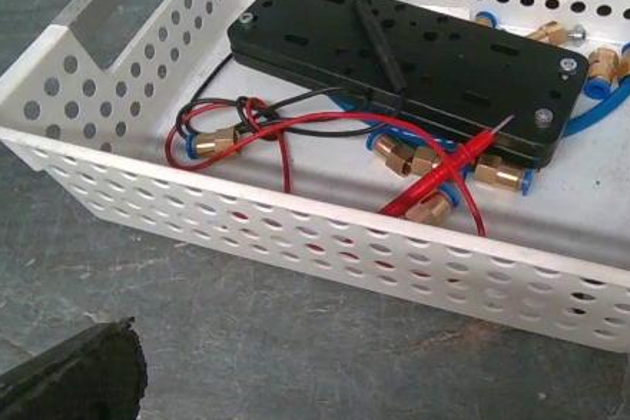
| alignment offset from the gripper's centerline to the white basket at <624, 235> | 111 mm to the right / 79 mm down |
